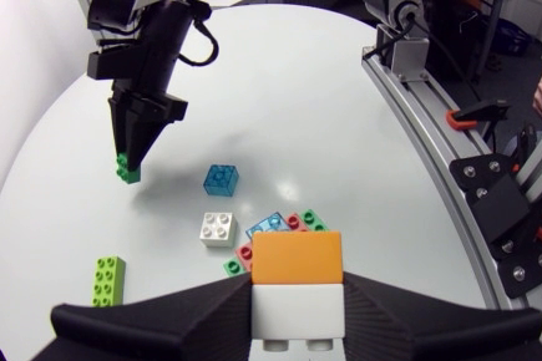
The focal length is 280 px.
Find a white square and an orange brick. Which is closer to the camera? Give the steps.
White square: at (218, 225), depth ≈ 28.1 cm
Orange brick: at (299, 255), depth ≈ 9.6 cm
Compare the depths: 9.6 < 28.1
Closer: orange brick
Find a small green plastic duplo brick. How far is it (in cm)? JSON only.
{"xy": [111, 267], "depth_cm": 26.3}
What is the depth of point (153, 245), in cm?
29.6
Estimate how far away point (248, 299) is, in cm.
8.6
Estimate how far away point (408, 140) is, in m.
0.348
